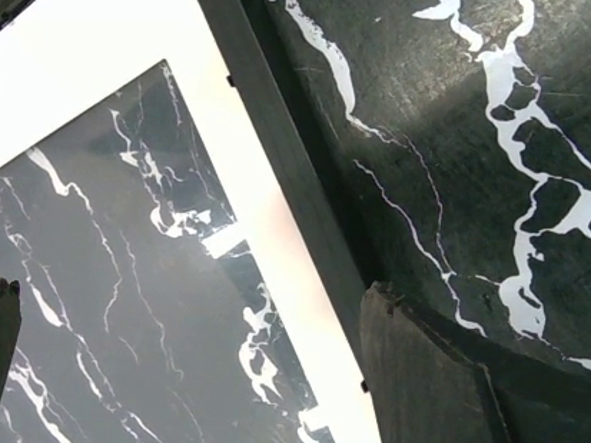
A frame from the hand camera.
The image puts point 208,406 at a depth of 0.274 metres.
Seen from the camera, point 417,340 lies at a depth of 0.111 metres.
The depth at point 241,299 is 0.250 metres.
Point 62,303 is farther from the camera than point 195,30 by 0.078 metres.
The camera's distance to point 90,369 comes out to 0.304 metres.
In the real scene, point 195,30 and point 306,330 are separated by 0.120 metres, point to point.
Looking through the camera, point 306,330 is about 0.240 metres away.
